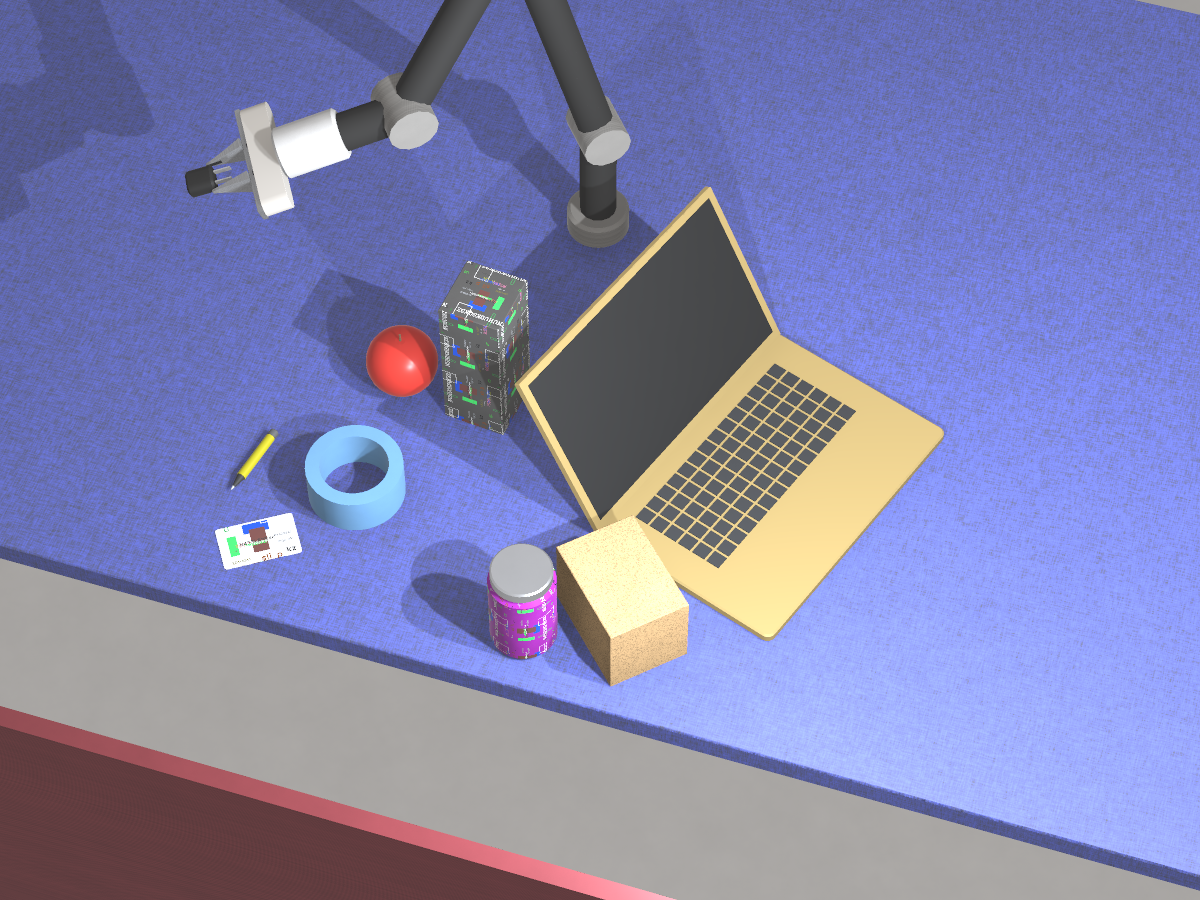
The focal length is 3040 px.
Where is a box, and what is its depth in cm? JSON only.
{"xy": [484, 346], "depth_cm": 327.1}
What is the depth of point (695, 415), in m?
3.38
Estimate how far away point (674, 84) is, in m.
3.70
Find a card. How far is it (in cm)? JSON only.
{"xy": [258, 541], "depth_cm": 330.8}
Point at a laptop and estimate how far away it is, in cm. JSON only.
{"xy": [719, 427], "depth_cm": 338.2}
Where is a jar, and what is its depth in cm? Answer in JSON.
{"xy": [522, 601], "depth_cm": 312.9}
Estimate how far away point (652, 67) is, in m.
3.71
